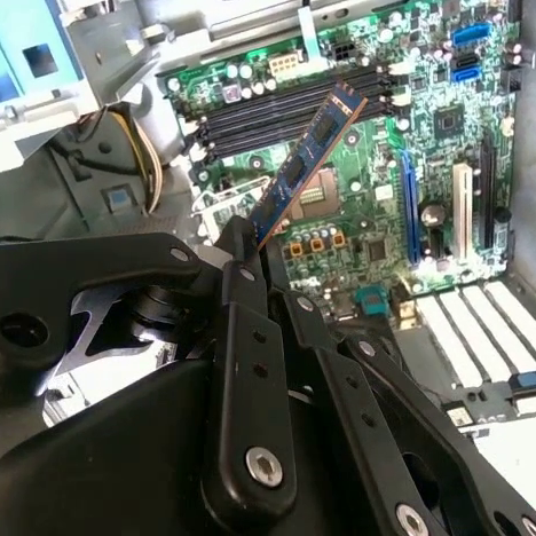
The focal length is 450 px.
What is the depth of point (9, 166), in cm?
20.9
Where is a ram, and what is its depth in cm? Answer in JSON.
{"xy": [306, 170], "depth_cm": 14.3}
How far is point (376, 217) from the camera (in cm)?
38.0
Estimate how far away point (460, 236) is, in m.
0.376
